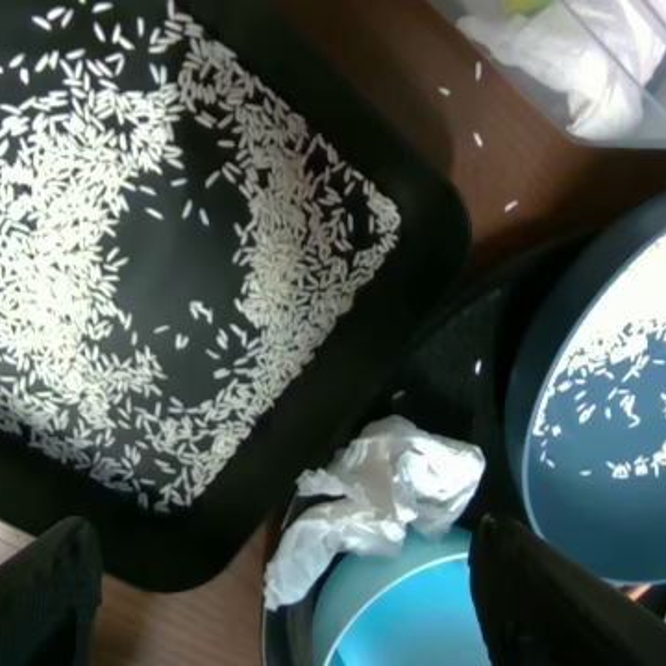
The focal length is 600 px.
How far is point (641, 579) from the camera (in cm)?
28.1
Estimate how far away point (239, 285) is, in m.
0.238
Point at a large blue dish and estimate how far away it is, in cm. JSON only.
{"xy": [650, 528], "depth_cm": 30.4}
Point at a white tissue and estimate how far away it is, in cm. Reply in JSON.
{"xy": [404, 474], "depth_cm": 24.4}
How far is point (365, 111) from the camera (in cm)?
22.5
